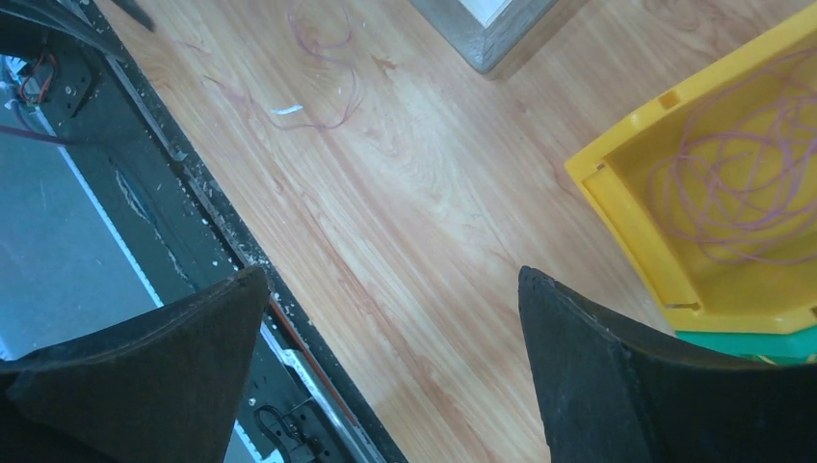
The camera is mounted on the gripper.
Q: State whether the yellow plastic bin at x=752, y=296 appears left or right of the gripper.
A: Right
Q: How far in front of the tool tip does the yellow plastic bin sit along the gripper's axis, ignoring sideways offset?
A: Roughly 2.6 cm
